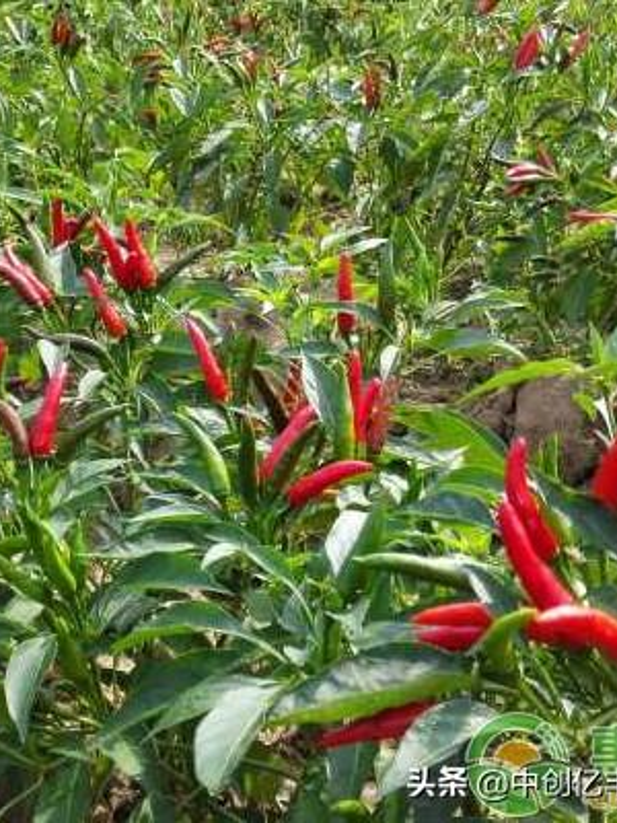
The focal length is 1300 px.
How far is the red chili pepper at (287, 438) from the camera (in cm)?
166.1
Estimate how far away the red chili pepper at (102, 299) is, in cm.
204.7
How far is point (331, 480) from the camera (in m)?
1.61
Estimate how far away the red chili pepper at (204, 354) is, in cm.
193.2
